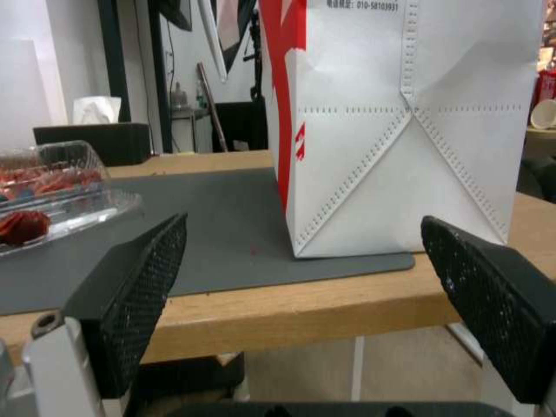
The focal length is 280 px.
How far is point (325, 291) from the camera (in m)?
0.21
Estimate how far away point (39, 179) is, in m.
0.43
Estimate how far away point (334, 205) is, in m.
0.24
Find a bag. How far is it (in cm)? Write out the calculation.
Location: (393, 128)
Opposite edges: (292, 128), (525, 128)
Span in pixels = 525 - 292 = 233 px
Real span ≈ 19.7 cm
Depth = focal length × real span / span in pixels = 280 × 19.7 / 233 = 23.7 cm
